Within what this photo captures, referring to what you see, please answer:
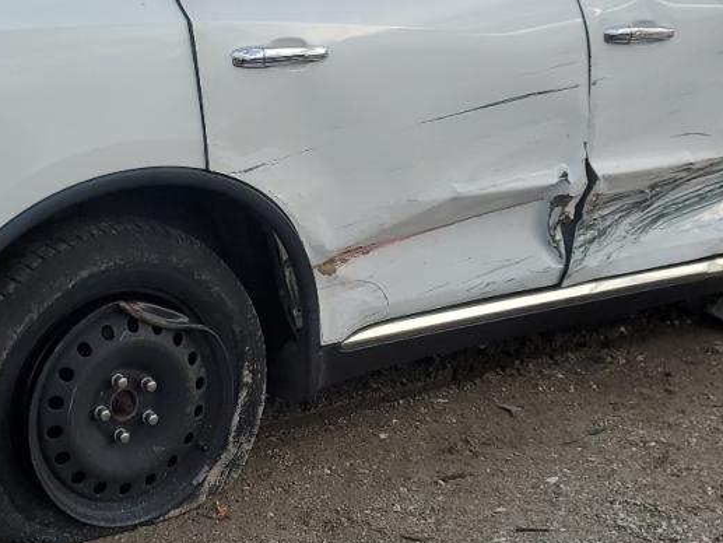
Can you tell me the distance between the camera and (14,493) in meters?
3.31

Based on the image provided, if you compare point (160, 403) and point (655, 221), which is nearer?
point (160, 403)

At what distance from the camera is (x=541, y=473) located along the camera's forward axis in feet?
12.8

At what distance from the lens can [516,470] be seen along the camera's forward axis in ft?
12.9

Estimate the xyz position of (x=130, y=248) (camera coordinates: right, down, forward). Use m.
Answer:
(-0.51, -0.05, 3.25)

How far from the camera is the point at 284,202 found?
3.43 m

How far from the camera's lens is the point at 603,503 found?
147 inches

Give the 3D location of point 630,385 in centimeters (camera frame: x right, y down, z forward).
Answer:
(79, 33, 454)

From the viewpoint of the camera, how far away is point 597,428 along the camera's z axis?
421 cm

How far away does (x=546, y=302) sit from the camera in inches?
159

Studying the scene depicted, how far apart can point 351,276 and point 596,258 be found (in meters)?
0.82

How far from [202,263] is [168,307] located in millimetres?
125

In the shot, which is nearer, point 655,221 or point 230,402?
point 230,402

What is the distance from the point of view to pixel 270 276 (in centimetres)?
361

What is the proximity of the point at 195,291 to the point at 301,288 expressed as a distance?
0.96 ft

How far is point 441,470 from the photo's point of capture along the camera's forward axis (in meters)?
3.93

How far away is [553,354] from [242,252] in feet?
4.91

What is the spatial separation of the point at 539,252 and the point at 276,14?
1.05 meters

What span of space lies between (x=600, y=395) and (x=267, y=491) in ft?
3.80

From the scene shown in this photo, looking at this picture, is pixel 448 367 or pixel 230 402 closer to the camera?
pixel 230 402

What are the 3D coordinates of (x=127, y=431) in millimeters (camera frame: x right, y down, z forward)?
(-531, 362, 3384)
